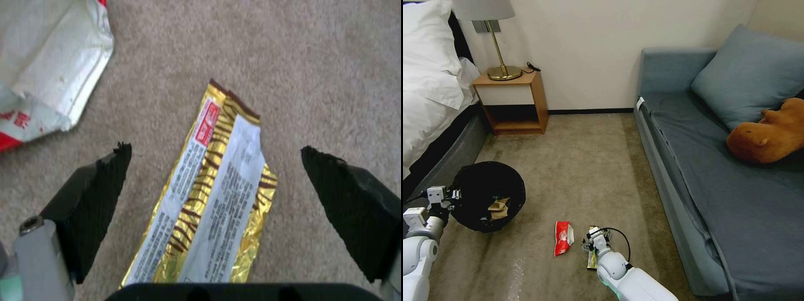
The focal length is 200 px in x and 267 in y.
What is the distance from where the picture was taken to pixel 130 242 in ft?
0.45

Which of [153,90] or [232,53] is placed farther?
[232,53]

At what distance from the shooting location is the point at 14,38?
0.361 feet

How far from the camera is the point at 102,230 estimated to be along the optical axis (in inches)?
3.54

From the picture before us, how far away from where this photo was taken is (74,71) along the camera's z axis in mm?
155

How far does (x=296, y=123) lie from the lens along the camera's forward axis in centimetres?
18.4

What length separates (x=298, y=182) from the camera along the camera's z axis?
0.549 ft

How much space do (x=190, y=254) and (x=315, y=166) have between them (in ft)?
0.27

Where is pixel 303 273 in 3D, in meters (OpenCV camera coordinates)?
(0.074, 0.066, 0.147)

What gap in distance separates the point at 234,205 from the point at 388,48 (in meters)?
0.24

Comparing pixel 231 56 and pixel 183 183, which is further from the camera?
pixel 231 56

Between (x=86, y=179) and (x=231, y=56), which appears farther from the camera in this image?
(x=231, y=56)

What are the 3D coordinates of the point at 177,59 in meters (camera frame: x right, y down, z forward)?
(-0.022, -0.063, 0.186)

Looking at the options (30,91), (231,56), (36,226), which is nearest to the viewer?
(36,226)

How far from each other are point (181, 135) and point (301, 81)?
126 millimetres

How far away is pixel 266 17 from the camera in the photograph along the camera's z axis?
219 mm

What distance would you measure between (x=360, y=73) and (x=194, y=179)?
20.3cm

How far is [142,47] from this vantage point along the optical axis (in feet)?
0.60

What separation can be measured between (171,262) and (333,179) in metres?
0.10

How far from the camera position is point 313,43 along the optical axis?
217 millimetres

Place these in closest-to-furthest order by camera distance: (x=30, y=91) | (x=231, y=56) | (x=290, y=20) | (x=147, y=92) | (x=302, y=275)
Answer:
1. (x=30, y=91)
2. (x=302, y=275)
3. (x=147, y=92)
4. (x=231, y=56)
5. (x=290, y=20)

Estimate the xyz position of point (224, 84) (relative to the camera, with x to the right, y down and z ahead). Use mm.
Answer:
(21, -46, 185)

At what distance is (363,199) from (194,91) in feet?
0.44
